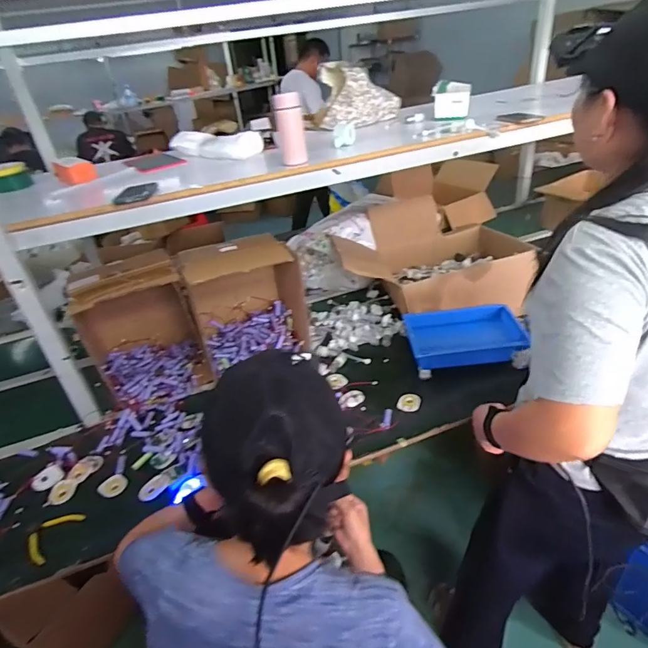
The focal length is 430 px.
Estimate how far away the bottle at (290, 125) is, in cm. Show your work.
Endpoints: (284, 93), (297, 166)
Physical size ≈ 18.1 cm
Size in pixels = √((297 - 284)² + (166 - 93)²) = 74 px
Distance from the camera = focal length · physical size / size in pixels = 430 · 18.1 / 74 = 105.2 cm
